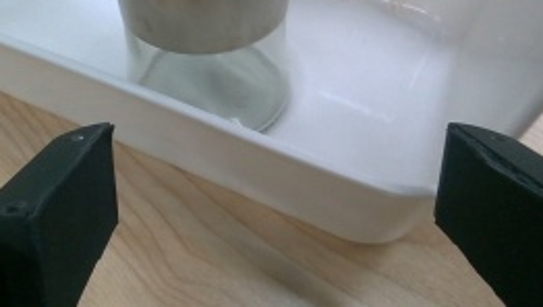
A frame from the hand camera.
Who's farther from the camera here, the surface at <50, 169> or the surface at <405, 237>? Answer: the surface at <405, 237>
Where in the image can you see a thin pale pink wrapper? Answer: thin pale pink wrapper not found
Which one is closer up, the surface at <369, 293> or the white plastic bin at <237, 154>? Answer: the white plastic bin at <237, 154>
